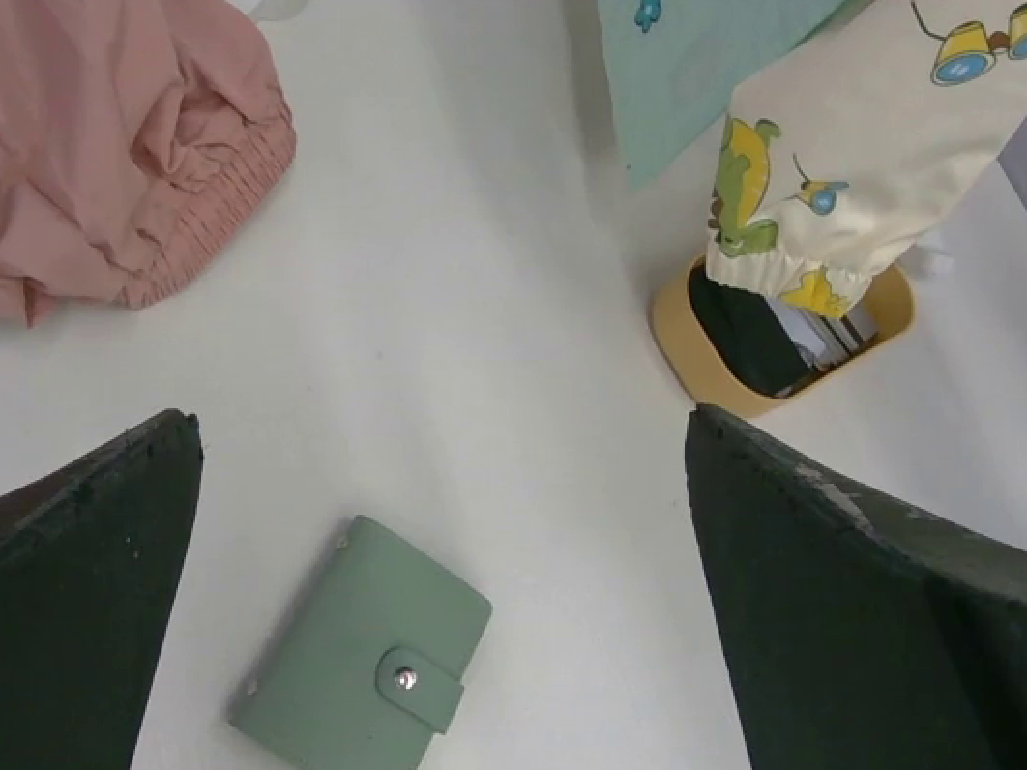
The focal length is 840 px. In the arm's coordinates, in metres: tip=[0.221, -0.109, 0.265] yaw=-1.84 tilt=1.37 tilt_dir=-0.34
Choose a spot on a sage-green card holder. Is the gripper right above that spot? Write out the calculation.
Sage-green card holder: at (349, 701)
Where the gripper would land: (245, 616)
Gap right in the image ≈ 0.045 m
Gap up in the image ≈ -0.034 m
Image right, in the arm's axes = (cos(yaw), sin(yaw)) = (cos(-1.84), sin(-1.84)) = (-0.266, -0.964)
Image up, in the arm's axes = (-sin(yaw), cos(yaw)) = (0.964, -0.266)
Move = gap right × image right + gap up × image up = 0.045 × (-0.266, -0.964) + (-0.034) × (0.964, -0.266) = (-0.045, -0.034) m
Goal = tip + move = (0.221, -0.109) + (-0.045, -0.034) = (0.176, -0.143) m
Length of the move = √((-0.045)² + (-0.034)²) = 0.056 m
Lined up (within 0.02 m)? 0.056 ≥ 0.02, so no
